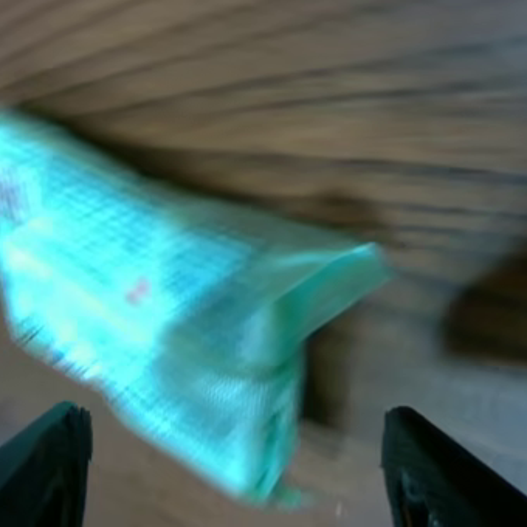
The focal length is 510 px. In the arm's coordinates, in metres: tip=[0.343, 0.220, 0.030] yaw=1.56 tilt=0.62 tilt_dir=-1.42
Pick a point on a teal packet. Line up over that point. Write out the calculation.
Teal packet: pixel (169, 287)
Going straight down, the gripper lands at: (280, 391)
Gap right in the picture ~ -0.027 m
Gap up in the picture ~ 0.016 m
Picture right, in the arm's axes = (cos(yaw), sin(yaw)) = (cos(1.56), sin(1.56)) = (0.011, 1.000)
Picture up, in the arm's axes = (-sin(yaw), cos(yaw)) = (-1.000, 0.011)
Move = gap right * picture right + gap up * picture up = -0.027 * (0.011, 1.000) + 0.016 * (-1.000, 0.011) = (-0.016, -0.027) m
Goal = tip + move = (0.343, 0.220) + (-0.016, -0.027) = (0.327, 0.193) m
Distance to move = sqrt((-0.016)**2 + (-0.027)**2) = 0.031 m
Lined up to begin with (within 0.02 m)? 0.031 >= 0.02, so no
